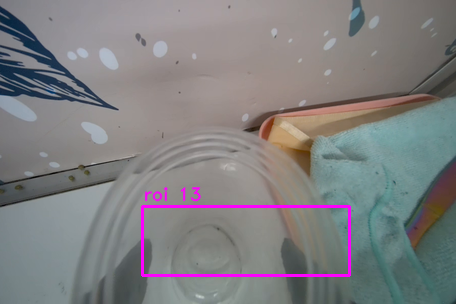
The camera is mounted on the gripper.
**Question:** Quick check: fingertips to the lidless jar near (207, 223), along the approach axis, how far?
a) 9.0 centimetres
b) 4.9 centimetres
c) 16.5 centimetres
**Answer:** b)

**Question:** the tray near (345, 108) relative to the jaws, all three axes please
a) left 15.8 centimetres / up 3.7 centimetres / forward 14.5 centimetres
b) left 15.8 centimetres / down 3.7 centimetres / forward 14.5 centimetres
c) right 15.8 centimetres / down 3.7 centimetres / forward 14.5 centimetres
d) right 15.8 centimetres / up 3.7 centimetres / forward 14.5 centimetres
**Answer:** d)

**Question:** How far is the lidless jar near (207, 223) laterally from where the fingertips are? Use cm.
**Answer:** Left 0.7 centimetres

